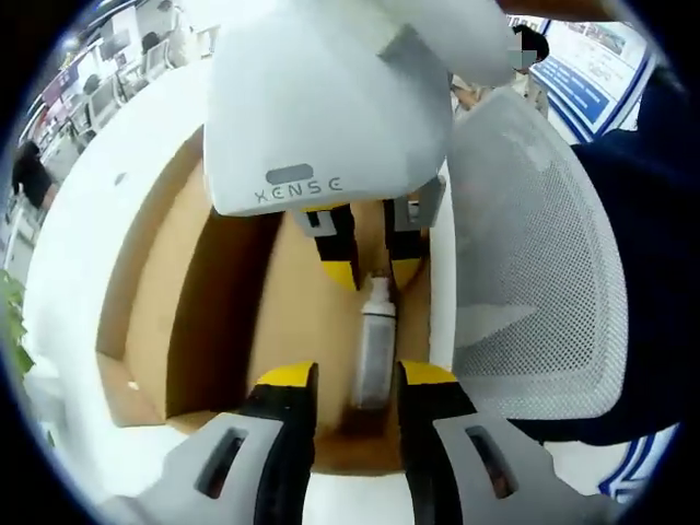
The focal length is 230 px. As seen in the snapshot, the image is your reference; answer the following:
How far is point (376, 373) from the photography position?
0.17 metres

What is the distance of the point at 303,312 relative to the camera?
0.20 meters

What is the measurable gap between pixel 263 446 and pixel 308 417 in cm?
2.4

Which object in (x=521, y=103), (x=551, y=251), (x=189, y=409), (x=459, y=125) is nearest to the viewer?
(x=189, y=409)

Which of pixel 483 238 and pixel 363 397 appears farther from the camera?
pixel 483 238

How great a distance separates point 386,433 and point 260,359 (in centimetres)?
12.6

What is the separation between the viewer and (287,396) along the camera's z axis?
0.07 m

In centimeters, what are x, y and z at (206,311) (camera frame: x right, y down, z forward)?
(-11.2, 3.7, 14.0)

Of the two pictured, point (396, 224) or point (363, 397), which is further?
point (363, 397)

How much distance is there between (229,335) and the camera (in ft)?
0.56

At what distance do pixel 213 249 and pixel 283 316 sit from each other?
0.291 feet

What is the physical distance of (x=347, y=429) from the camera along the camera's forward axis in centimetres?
15.9

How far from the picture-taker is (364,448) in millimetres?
121

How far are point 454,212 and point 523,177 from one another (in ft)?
0.37

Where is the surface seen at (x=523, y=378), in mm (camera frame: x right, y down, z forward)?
(146, 105, 146)

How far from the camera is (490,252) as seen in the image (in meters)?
0.24

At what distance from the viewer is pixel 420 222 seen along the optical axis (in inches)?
5.01
